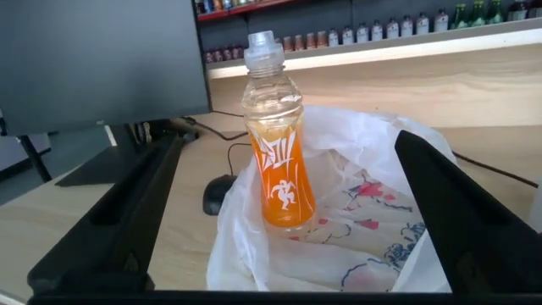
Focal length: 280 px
The image puts point (281, 101) at a depth of 28.5 centimeters.
The camera sees point (212, 174) at a depth of 55.5 centimeters.
From the camera's viewpoint, the closer of point (335, 216) and point (234, 90) is point (335, 216).
From the viewpoint of this photo, point (296, 141) is 30.9 centimeters away.
The distance between the lens and point (83, 208) is 52.2 centimeters.
The distance from the camera to point (211, 231) is 40.2 centimeters.
